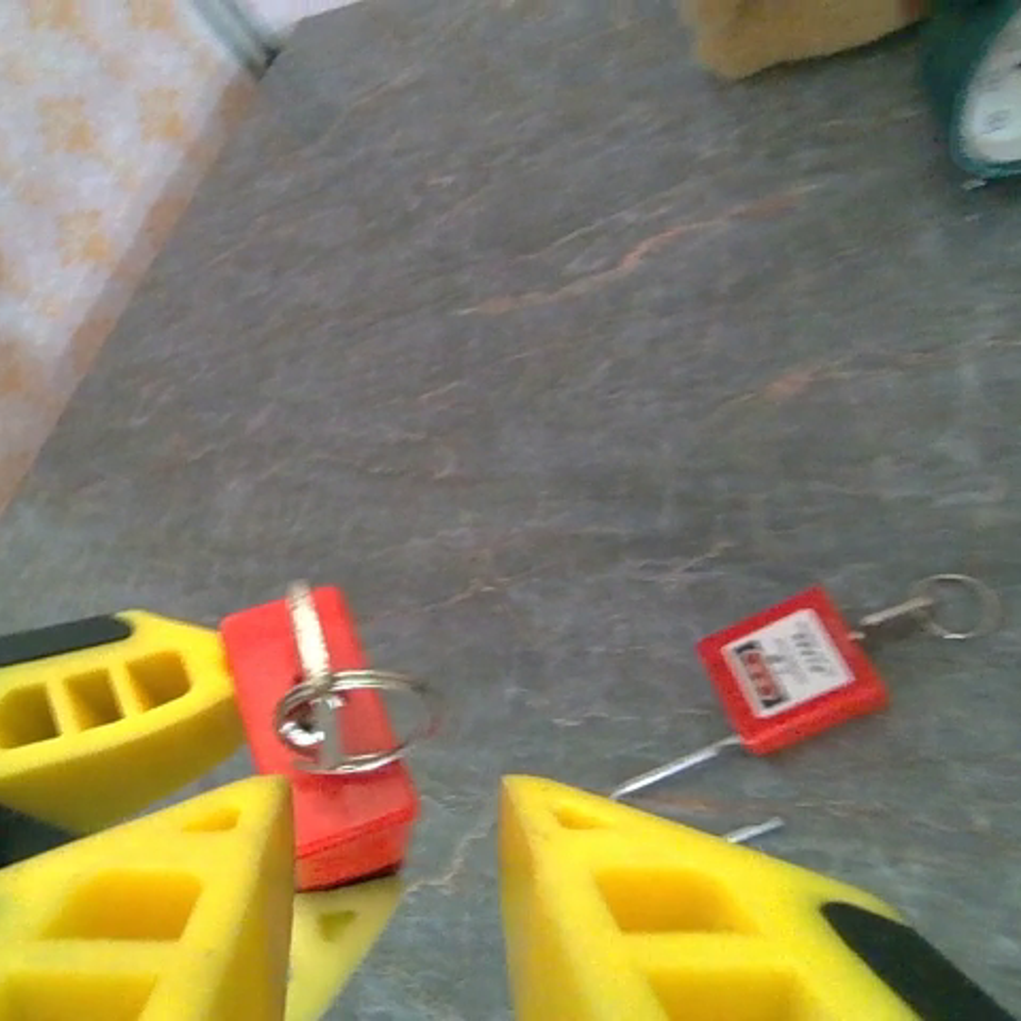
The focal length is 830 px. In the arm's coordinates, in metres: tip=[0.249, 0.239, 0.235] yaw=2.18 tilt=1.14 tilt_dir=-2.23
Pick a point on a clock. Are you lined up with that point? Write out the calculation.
Clock: at (994, 54)
Going straight down, the gripper lands at: (803, 964)
Offset right in the picture ≈ 0.142 m
Offset up in the picture ≈ 0.259 m
Picture right, in the arm's axes = (cos(yaw), sin(yaw)) = (cos(2.18), sin(2.18)) = (-0.572, 0.820)
Picture up, in the arm's axes = (-sin(yaw), cos(yaw)) = (-0.820, -0.572)
Move = offset right × picture right + offset up × picture up = 0.142 × (-0.572, 0.820) + 0.259 × (-0.820, -0.572) = (-0.294, -0.032) m
New position = tip + move = (0.249, 0.239) + (-0.294, -0.032) = (-0.045, 0.207) m
Distance to move = √((-0.294)² + (-0.032)²) = 0.296 m
Lined up (within 0.02 m)? 0.296 ≥ 0.02, so no
